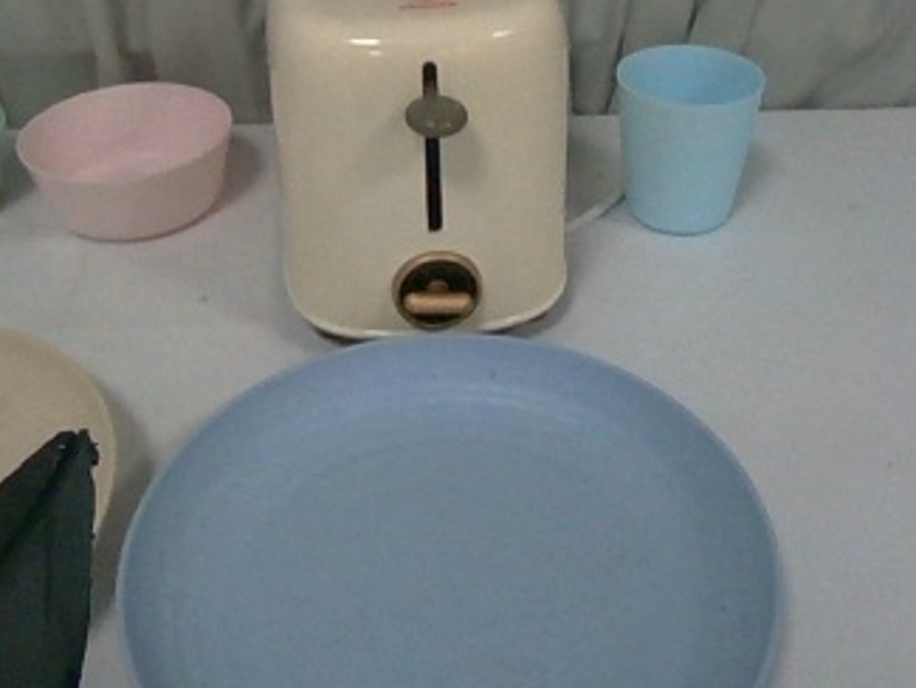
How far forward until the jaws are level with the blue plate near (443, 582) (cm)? ~20.1 centimeters
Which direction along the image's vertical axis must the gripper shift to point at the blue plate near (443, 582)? down
